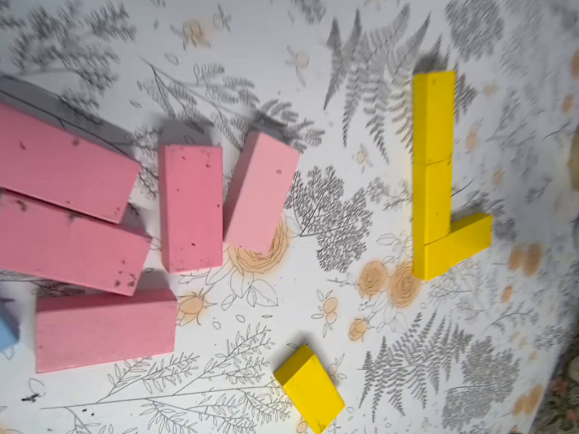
[request] How much distance separates the camera from the magenta block at (15, 152) in mm?
[reply] 147 mm.
[request] 20 mm wide hole, the yellow brick at (305, 381) pass or not
[reply] No.
